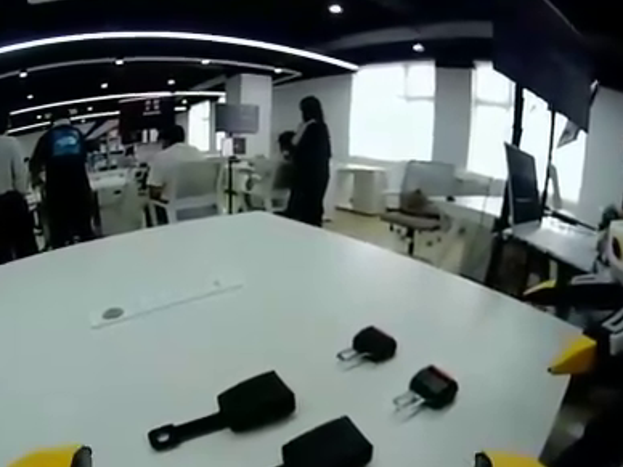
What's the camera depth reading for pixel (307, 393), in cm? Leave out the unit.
36
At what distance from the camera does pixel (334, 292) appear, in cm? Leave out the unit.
64
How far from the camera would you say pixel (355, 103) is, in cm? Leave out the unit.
542
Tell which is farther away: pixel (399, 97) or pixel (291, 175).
pixel (399, 97)
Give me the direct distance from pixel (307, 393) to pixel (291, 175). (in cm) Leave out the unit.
263
